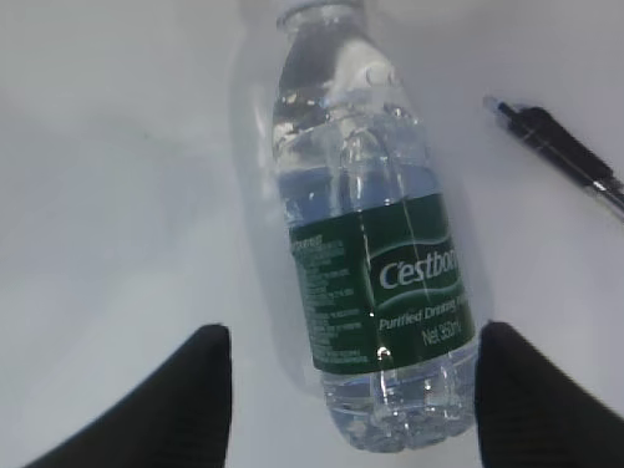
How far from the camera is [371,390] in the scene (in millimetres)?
207

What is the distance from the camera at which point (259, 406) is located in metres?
0.260

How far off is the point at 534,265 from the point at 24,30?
23.5 centimetres

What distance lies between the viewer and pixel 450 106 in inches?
10.31

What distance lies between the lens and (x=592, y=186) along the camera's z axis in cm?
25.9

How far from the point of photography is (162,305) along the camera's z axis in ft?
0.846

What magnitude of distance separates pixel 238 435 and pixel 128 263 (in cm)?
8.4

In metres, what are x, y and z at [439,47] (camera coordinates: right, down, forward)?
(0.055, -0.081, 0.262)

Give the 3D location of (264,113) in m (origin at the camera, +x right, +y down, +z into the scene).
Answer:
(-0.020, -0.051, 0.259)

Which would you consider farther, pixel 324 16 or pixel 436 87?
pixel 436 87

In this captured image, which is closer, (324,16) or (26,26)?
(324,16)

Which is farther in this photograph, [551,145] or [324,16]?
[551,145]

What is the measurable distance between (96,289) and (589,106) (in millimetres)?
224

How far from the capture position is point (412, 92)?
10.28 inches

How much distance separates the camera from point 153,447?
0.080 meters

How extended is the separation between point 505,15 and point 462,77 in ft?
0.111

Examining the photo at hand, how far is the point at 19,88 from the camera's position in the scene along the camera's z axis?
0.255 metres

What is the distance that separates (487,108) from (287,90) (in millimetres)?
95

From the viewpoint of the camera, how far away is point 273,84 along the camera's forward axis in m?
0.259

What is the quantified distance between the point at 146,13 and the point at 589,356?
23.9cm

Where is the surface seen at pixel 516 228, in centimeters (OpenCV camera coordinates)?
(8.9, -0.2, 26.3)
